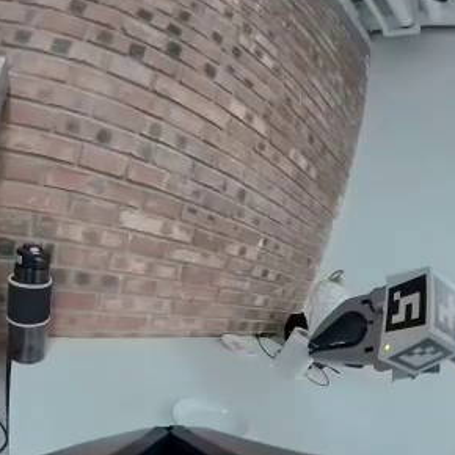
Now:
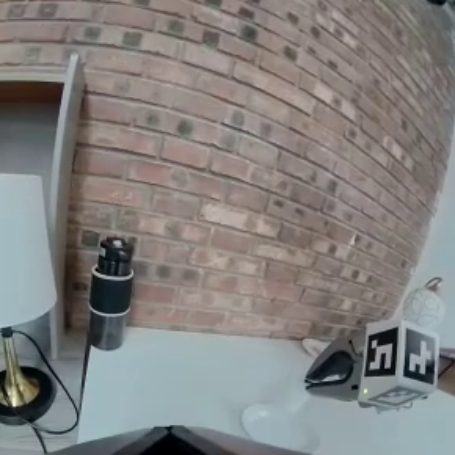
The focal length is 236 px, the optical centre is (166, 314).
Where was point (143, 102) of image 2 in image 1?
[65, 109]
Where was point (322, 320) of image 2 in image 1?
[238, 317]
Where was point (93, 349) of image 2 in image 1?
[14, 363]
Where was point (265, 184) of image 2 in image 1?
[180, 192]
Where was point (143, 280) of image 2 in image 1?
[62, 287]
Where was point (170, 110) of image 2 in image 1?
[90, 118]
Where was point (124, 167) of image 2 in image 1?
[42, 172]
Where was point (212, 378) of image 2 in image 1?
[140, 380]
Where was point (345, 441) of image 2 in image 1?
[272, 421]
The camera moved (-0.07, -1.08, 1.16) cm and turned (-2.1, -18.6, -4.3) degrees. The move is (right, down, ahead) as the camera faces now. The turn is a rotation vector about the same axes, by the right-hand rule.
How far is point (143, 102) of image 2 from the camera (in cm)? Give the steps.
Match in image 1: (65, 109)
Lens distortion: too large to triangulate
Depth ≈ 40.4 cm
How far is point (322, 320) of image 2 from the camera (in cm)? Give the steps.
Match in image 1: (238, 317)
Lens distortion: too large to triangulate
Depth ≈ 80.0 cm
